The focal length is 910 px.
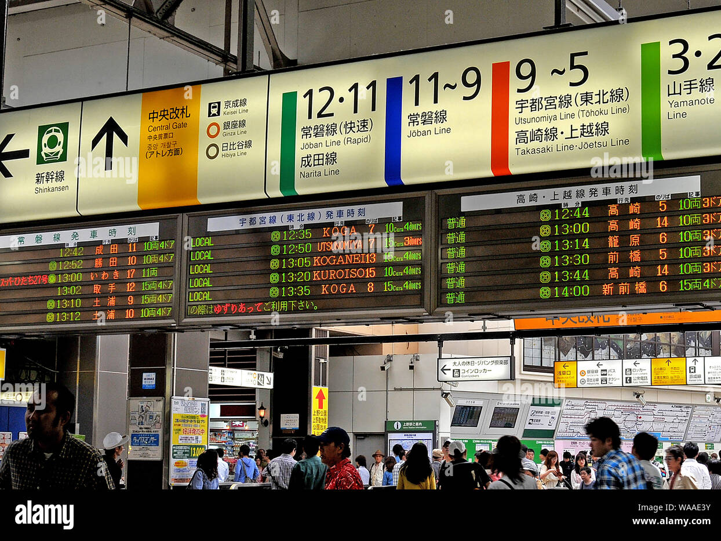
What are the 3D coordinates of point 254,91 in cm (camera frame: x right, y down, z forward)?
(-63, -107, 546)

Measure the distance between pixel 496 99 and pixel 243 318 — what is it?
1864 millimetres

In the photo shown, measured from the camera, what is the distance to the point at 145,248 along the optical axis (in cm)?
560

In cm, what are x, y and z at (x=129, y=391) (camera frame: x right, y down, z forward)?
(-305, 160, 1205)

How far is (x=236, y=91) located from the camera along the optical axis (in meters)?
5.52

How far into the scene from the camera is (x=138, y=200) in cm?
569

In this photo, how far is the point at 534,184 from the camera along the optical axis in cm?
471

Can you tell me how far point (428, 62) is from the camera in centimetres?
503

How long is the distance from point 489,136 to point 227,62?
4.08 m

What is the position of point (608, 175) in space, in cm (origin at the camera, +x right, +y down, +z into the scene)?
(124, -47, 456)

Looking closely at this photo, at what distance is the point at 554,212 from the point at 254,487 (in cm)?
521

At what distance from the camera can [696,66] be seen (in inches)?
172

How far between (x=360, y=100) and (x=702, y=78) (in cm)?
182

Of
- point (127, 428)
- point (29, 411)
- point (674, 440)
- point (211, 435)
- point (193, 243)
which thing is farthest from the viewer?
point (674, 440)

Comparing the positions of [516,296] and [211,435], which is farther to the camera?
[211,435]

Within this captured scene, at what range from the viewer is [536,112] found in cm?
473

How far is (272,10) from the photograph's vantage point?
30.9ft

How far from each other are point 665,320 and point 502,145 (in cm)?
779

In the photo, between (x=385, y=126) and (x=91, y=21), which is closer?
(x=385, y=126)

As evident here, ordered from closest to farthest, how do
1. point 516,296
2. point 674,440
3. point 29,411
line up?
point 29,411
point 516,296
point 674,440

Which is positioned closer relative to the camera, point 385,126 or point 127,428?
point 385,126

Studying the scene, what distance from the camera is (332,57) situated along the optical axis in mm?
9196

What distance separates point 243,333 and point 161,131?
15746 mm
